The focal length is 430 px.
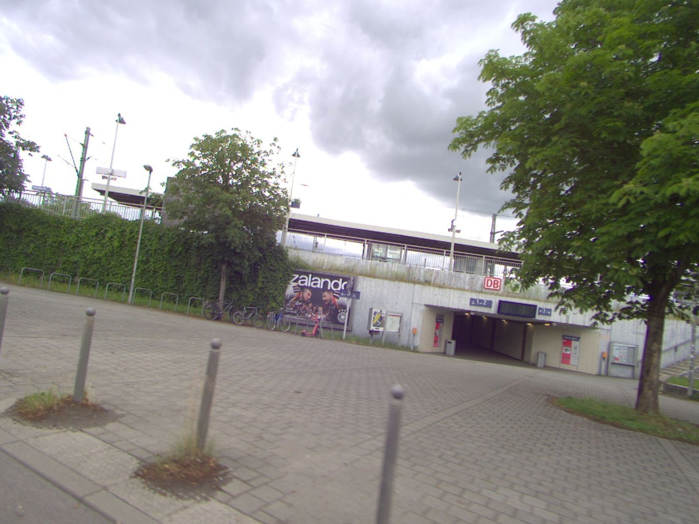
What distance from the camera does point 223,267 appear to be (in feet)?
69.9

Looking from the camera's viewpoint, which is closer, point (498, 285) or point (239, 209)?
point (239, 209)

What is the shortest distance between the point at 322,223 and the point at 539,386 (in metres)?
26.0

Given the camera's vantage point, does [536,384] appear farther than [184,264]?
No

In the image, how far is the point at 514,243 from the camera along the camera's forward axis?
12.4 m

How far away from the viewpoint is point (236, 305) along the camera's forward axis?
2243cm

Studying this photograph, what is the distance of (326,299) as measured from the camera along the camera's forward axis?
23.2 metres

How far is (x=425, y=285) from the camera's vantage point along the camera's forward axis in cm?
2402

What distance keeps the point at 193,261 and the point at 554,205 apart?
1777cm

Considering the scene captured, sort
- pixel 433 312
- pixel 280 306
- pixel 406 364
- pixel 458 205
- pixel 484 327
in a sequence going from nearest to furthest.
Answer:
pixel 406 364, pixel 280 306, pixel 433 312, pixel 458 205, pixel 484 327

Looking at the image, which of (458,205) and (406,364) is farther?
(458,205)

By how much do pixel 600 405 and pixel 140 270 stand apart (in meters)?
20.7

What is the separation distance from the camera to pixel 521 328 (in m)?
28.3

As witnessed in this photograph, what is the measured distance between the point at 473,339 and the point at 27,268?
3021 centimetres

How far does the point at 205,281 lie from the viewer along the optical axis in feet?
73.3

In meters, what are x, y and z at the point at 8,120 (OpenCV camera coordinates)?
(-16.55, -6.60, 20.33)

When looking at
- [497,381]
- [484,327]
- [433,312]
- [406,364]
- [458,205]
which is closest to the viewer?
[497,381]

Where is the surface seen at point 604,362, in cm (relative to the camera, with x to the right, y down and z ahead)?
(1398, 532, 2425)

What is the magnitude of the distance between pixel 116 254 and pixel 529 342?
80.0ft

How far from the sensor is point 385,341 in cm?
2288

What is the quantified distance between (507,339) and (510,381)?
17.6m

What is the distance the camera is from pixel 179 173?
19307 mm

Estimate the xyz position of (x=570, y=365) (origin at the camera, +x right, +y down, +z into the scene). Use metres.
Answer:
(12.69, 5.74, 25.25)
